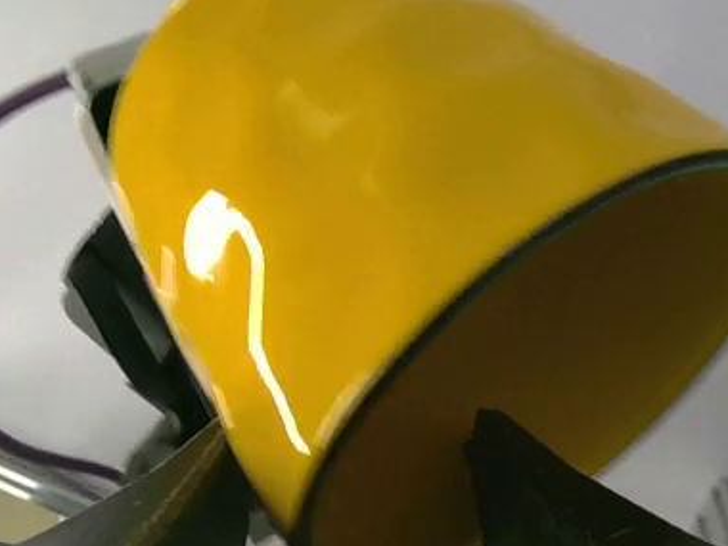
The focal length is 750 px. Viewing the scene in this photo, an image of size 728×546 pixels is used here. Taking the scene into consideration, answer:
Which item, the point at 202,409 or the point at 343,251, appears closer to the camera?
the point at 343,251

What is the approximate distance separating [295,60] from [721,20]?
0.555 m

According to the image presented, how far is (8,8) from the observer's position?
0.725 metres

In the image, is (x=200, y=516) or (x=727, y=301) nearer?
(x=200, y=516)

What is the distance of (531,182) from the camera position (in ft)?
0.301

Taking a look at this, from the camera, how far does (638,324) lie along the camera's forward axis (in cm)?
14.9

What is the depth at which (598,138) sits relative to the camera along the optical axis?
95 mm

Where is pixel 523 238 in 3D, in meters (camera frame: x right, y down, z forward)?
(0.019, -0.004, 0.088)

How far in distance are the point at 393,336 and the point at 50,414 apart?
2.734ft

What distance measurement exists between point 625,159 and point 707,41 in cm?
55.7

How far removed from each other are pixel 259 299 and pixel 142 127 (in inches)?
1.66

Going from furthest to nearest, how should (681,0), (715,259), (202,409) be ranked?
(681,0) → (202,409) → (715,259)

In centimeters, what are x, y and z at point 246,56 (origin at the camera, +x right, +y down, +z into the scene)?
(-1.8, -3.3, 11.8)

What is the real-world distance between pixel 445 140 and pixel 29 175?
751 mm

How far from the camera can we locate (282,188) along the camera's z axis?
0.348ft

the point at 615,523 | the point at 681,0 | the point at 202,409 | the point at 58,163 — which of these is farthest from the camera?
the point at 58,163

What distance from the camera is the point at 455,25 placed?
0.113m

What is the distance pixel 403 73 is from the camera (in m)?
0.106

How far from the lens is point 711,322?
0.142 meters

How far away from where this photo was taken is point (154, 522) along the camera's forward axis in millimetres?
86

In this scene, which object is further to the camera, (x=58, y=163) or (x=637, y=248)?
(x=58, y=163)

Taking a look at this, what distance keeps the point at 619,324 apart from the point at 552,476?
57mm

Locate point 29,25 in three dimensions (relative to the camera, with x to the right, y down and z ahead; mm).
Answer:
(-313, -231, 724)
